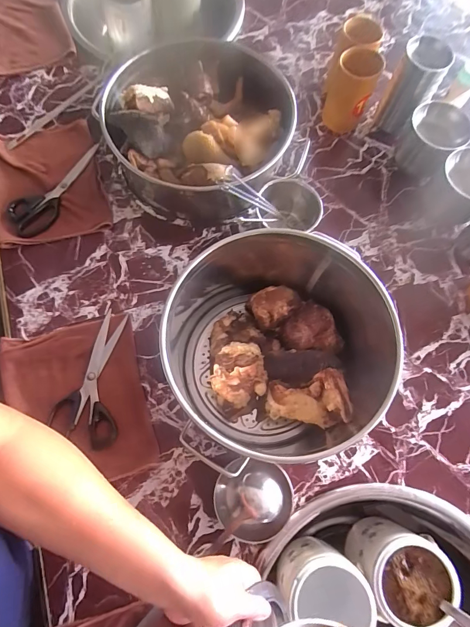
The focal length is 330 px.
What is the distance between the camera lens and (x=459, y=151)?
2.143ft

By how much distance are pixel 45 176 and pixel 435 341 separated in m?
0.824

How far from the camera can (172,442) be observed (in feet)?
1.755

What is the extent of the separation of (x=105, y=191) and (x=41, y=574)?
0.670 metres

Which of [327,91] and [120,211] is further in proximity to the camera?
[327,91]

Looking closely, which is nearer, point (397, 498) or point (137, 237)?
point (397, 498)

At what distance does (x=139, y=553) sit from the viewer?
1.062ft

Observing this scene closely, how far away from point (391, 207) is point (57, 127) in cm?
72.7

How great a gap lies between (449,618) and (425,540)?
3.91 inches

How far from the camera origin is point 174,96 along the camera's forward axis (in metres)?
0.676

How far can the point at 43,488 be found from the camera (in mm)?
311

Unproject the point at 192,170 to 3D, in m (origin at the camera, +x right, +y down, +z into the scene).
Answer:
(-0.077, -0.255, 0.619)

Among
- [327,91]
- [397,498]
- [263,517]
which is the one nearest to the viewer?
[263,517]

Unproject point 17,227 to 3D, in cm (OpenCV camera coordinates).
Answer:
(-41.2, -16.1, 64.0)

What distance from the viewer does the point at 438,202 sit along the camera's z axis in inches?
27.86

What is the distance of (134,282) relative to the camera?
629 millimetres

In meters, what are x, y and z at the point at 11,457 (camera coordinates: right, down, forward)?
(-0.213, 0.137, 0.307)

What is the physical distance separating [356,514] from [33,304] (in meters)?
0.720

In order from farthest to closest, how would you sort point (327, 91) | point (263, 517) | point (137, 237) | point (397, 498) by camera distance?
1. point (327, 91)
2. point (137, 237)
3. point (397, 498)
4. point (263, 517)

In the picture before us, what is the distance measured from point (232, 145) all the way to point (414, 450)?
0.639m

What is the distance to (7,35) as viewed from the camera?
0.810 meters

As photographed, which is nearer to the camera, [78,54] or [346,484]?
[346,484]

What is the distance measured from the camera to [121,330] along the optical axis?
23.44 inches
